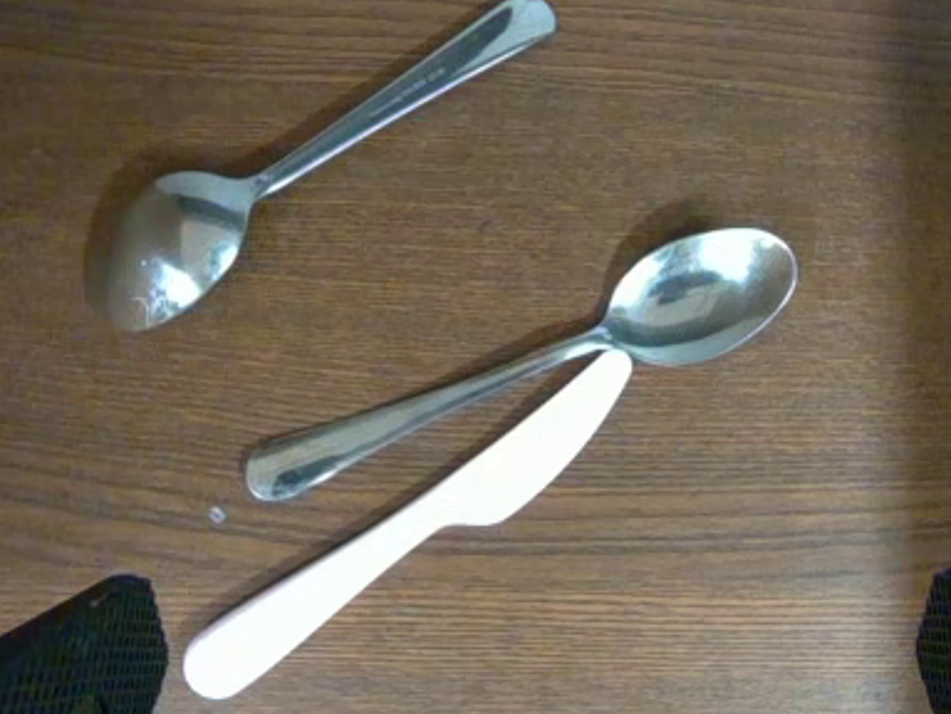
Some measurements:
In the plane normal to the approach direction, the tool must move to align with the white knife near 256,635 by 93 millimeters to the left and 130 millimeters down.
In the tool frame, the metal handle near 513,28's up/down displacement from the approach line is 43 millimeters up.
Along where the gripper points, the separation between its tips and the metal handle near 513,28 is 235 millimeters.
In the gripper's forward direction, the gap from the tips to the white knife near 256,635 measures 118 millimeters.
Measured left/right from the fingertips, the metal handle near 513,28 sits 11 millimeters to the left.
